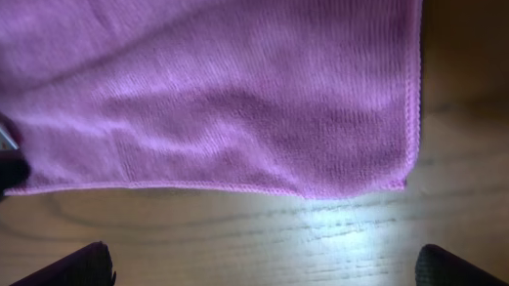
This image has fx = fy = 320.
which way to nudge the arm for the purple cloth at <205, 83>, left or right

Left

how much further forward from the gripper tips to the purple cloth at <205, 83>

About 91 millimetres

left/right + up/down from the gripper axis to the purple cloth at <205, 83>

Left by 29 millimetres and up by 35 millimetres

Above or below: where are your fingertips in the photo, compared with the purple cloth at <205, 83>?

Below

